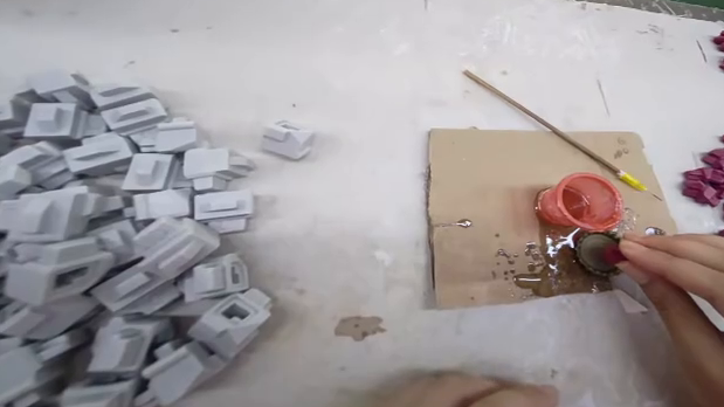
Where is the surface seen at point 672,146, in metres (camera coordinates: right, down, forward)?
(0.218, -0.046, 0.211)

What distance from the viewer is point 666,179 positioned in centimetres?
20.7

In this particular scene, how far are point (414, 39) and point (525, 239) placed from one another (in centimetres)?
18.4

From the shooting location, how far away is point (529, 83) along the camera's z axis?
22.0cm

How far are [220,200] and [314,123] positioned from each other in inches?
2.71

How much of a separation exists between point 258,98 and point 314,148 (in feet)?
0.163

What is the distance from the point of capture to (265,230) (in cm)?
20.1

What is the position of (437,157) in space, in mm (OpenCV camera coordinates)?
(42, -33, 203)

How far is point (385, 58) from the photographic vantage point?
219mm

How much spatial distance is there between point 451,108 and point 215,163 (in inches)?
5.14

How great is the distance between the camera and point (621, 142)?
0.204 m

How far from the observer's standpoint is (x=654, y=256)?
0.151m

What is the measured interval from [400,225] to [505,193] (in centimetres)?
6.2

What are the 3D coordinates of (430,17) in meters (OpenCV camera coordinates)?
(0.043, -0.173, 0.227)

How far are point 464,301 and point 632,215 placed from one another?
4.72 inches

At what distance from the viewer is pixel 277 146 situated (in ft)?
0.629

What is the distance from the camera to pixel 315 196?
0.670 feet

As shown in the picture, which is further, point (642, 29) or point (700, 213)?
point (642, 29)

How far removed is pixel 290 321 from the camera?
0.194 metres

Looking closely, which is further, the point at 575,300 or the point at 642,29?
the point at 642,29
